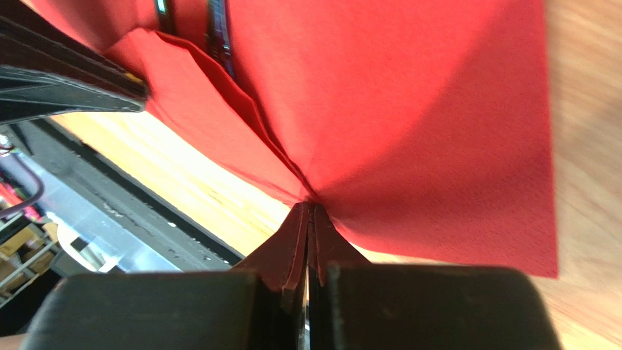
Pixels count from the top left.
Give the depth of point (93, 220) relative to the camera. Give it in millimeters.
The depth is 489 millimeters.
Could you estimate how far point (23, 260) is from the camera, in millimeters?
I'd say 3893 millimeters.
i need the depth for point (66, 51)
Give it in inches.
About 4.8 inches from the camera.
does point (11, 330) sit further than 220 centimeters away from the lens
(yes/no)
Yes.
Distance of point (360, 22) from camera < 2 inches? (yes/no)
No.
